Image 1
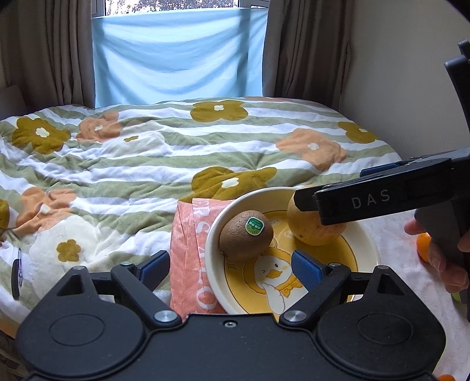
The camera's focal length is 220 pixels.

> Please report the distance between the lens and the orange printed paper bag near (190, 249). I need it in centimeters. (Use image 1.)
24.1 cm.
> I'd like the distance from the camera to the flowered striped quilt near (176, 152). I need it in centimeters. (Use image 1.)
74.4 cm.
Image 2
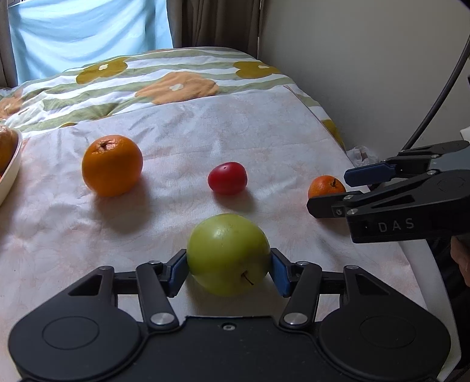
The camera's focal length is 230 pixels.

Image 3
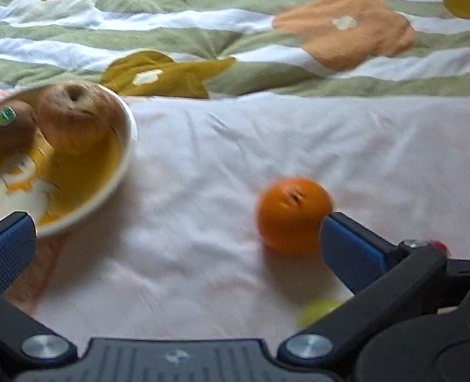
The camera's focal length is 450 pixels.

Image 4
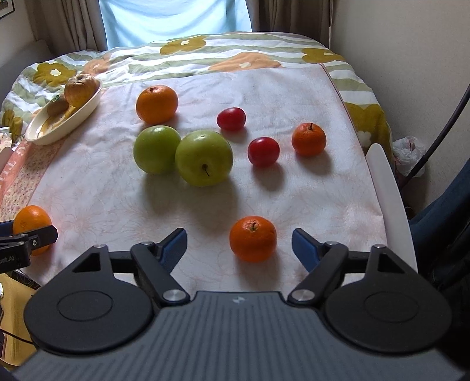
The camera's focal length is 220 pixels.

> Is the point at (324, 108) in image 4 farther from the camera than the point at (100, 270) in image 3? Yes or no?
No.
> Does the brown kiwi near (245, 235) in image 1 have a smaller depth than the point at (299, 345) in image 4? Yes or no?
No.
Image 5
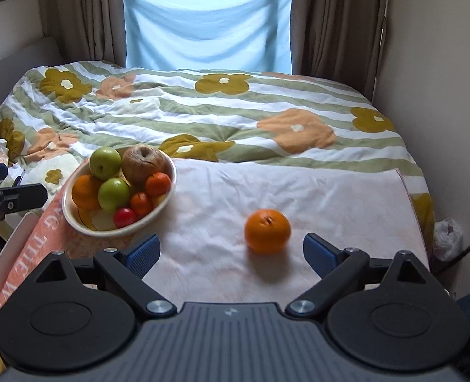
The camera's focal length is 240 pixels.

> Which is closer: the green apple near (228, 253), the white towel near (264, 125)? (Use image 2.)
The green apple.
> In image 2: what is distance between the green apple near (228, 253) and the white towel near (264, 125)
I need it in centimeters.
21.3 cm.
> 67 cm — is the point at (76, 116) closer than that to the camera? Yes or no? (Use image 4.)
Yes.
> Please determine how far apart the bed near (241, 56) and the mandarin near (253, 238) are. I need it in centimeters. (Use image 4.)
90.5 cm.
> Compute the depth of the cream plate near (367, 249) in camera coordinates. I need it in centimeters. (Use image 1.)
22.4 cm.
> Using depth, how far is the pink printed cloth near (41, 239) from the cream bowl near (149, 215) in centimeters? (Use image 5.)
20.7 cm.
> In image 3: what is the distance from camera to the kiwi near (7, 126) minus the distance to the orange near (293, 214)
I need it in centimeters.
7.7 cm.
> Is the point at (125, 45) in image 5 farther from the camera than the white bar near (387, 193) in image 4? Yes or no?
Yes.
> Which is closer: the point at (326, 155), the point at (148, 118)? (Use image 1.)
The point at (326, 155).
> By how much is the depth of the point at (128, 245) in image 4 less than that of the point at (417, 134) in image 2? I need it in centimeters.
20.2 cm.
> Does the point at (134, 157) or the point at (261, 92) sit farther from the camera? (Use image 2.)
The point at (261, 92).
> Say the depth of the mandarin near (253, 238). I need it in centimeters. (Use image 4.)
15.7 cm.
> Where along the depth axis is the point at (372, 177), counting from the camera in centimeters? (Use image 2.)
18.5 cm.
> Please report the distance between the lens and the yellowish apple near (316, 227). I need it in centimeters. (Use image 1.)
21.6 cm.
